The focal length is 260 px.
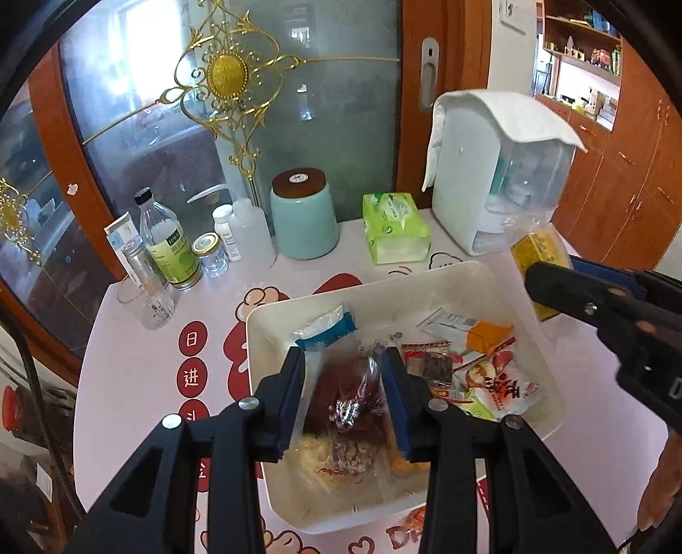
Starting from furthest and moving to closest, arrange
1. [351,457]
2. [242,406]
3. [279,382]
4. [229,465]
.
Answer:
[351,457], [279,382], [242,406], [229,465]

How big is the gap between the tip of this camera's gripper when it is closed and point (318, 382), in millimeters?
155

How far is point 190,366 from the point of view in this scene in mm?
331

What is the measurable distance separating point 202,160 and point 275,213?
6.85 inches

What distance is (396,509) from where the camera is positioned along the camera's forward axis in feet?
0.520

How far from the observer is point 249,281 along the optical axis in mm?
432

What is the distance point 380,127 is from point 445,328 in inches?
15.01

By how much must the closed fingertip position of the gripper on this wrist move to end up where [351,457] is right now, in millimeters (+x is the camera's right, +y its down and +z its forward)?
(12, 125, 81)

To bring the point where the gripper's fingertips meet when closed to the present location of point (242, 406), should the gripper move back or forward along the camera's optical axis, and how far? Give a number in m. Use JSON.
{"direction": "back", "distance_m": 0.051}

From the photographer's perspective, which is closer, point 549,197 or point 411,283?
point 411,283

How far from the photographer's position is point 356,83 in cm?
34.9

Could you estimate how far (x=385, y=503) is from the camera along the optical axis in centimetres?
19.7

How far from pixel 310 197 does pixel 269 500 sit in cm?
37.7

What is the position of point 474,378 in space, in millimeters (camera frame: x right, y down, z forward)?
(159, 105, 267)

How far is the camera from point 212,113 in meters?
0.317

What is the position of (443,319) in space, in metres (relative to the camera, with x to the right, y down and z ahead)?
(0.141, 0.042, 0.333)

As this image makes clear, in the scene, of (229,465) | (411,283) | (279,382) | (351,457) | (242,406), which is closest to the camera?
(229,465)

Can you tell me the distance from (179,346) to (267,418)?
0.357m

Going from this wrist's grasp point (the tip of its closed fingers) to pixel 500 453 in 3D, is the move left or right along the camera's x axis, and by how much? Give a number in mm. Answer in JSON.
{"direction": "right", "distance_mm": 50}

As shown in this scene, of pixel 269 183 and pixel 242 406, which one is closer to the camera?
pixel 242 406

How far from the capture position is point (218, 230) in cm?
41.4

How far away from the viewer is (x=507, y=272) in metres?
0.419

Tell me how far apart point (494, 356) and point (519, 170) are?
0.312m

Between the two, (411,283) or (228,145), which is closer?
(411,283)

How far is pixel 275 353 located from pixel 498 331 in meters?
0.282

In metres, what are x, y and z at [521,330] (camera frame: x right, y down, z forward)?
(0.218, 0.050, 0.257)

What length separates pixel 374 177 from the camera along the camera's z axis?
1.684 ft
